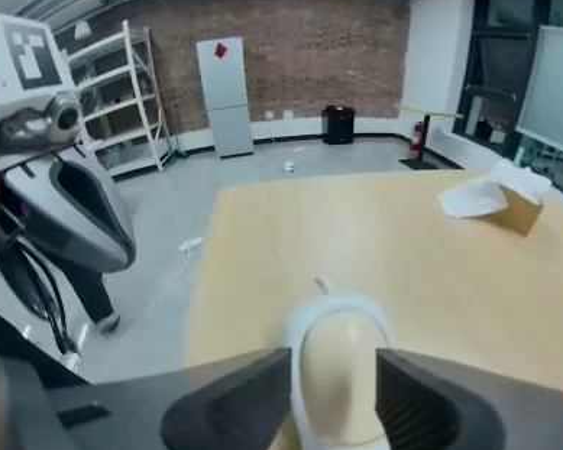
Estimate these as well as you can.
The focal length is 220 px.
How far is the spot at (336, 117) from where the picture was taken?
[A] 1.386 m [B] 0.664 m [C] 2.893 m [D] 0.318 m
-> C
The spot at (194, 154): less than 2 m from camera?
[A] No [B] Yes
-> A
